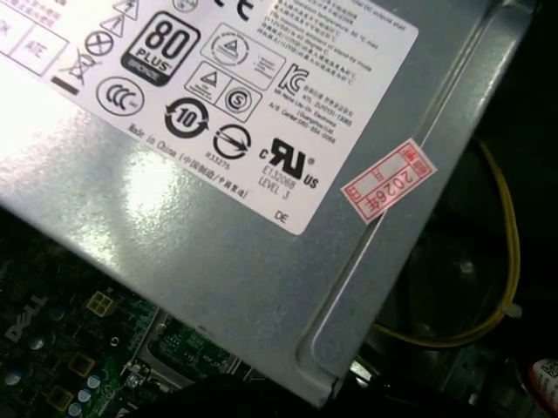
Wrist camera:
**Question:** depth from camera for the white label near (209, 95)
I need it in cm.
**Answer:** Approximately 5.6 centimeters.

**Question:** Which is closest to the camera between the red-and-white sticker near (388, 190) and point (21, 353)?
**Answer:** The red-and-white sticker near (388, 190).

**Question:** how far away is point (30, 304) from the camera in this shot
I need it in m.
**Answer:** Approximately 0.181 meters.

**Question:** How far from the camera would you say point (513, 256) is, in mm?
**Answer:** Approximately 127 millimeters.

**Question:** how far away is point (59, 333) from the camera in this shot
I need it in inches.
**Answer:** Approximately 7.0 inches.

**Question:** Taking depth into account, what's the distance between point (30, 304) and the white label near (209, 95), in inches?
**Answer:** Approximately 7.3 inches.

